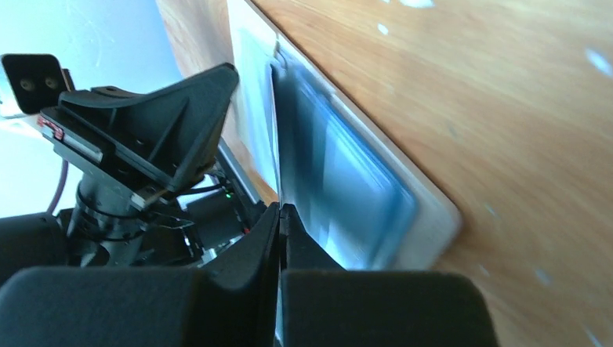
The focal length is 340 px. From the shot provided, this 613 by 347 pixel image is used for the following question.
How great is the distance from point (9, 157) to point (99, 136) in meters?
0.48

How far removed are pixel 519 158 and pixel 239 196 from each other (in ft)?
1.15

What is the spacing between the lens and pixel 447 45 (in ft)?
0.23

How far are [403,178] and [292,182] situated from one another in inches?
3.46

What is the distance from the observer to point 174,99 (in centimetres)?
21.5

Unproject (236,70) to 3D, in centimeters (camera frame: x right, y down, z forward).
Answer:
(-4.4, -6.4, 20.6)

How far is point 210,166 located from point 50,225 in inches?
4.69

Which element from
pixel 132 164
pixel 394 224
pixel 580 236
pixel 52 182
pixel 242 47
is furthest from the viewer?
pixel 52 182

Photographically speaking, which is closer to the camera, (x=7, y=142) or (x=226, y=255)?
(x=226, y=255)

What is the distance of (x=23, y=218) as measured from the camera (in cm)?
22.8

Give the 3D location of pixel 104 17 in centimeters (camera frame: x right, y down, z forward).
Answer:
(-30.6, -23.6, 49.3)

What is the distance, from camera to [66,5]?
1.518ft

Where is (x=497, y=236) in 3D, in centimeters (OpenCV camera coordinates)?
(4.4, 1.5, 8.0)

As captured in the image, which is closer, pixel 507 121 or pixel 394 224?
pixel 507 121

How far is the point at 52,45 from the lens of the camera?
0.48 m

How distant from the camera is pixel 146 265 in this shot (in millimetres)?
338

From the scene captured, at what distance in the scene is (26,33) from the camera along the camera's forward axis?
0.46 m

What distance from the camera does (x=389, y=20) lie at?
0.273 feet

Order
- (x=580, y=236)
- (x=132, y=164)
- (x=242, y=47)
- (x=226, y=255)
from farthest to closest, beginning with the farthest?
(x=132, y=164)
(x=242, y=47)
(x=226, y=255)
(x=580, y=236)

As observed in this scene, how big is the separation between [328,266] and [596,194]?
0.05m

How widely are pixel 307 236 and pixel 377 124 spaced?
0.04 metres

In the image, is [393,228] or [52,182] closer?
[393,228]

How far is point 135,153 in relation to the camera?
8.47 inches
